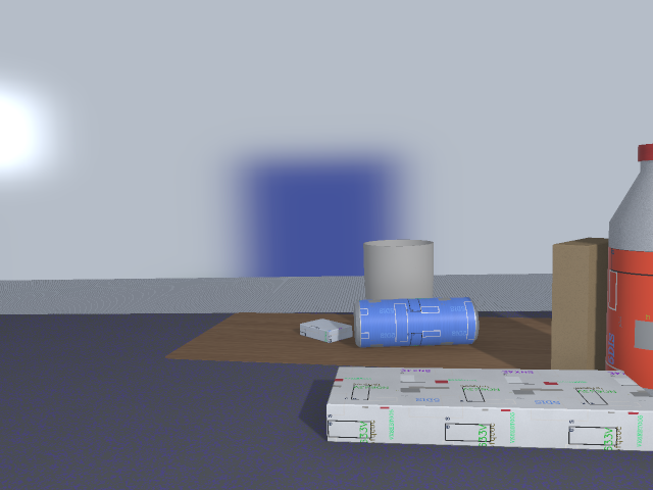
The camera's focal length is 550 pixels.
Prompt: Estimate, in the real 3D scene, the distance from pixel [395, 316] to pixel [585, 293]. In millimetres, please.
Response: 201 millimetres

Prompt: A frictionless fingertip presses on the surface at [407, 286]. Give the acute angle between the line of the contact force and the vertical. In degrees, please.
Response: 88 degrees

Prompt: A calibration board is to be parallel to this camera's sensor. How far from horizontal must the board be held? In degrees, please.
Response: 84 degrees

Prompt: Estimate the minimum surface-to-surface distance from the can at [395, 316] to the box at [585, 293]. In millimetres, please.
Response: 105 millimetres

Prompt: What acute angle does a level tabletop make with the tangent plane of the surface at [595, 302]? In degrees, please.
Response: 90 degrees

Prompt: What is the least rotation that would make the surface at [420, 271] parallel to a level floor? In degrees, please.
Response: 89 degrees

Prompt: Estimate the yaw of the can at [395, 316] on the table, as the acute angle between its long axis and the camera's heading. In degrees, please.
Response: 89 degrees

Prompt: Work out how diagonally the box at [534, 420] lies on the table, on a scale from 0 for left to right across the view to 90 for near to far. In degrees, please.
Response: 7 degrees

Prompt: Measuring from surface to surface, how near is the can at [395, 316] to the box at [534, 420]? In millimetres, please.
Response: 130 millimetres

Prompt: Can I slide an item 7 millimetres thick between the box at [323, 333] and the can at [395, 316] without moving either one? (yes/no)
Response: yes

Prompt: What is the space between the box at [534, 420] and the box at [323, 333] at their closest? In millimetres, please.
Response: 171 millimetres

